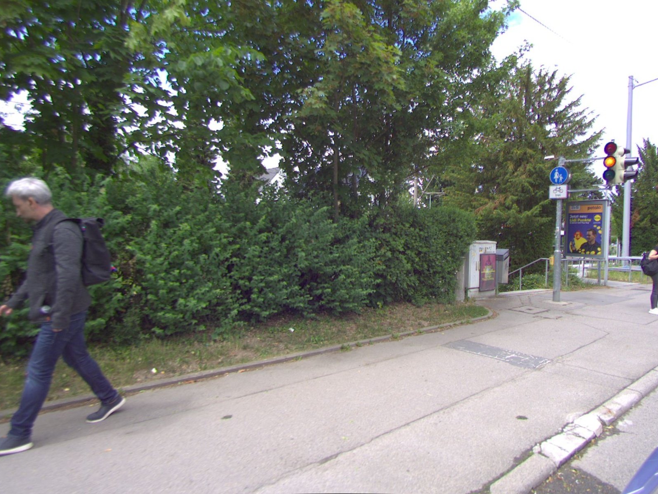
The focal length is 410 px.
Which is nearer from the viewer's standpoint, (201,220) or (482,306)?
(201,220)

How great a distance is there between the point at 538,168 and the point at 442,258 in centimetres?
625

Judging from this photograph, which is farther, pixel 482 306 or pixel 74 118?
pixel 482 306

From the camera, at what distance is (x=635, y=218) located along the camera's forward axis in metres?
20.3

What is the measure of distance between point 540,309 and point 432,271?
7.83 feet

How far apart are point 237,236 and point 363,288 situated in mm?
2303

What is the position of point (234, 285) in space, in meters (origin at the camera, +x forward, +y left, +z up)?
(5.92, 1.36, -0.53)

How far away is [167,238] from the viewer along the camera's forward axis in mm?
4967

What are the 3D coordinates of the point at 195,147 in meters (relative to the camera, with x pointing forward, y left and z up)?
(6.64, 2.14, 1.53)

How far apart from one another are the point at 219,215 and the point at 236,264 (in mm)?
682

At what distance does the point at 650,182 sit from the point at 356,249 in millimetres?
21106

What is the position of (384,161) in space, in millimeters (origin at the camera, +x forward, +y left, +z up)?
(7527, -1030, 1513)

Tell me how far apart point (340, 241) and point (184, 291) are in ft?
10.5

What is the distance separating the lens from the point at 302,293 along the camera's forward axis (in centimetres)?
674

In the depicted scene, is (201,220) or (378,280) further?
(378,280)

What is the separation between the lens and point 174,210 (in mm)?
5134

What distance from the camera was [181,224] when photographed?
17.0 ft

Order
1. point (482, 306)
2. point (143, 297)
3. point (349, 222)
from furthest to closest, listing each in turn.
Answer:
point (482, 306)
point (349, 222)
point (143, 297)

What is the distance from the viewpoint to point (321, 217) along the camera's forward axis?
676cm

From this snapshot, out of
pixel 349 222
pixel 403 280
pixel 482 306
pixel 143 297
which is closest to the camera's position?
pixel 143 297

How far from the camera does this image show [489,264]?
392 inches

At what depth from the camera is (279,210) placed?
5.84m

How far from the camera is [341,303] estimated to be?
22.4 ft
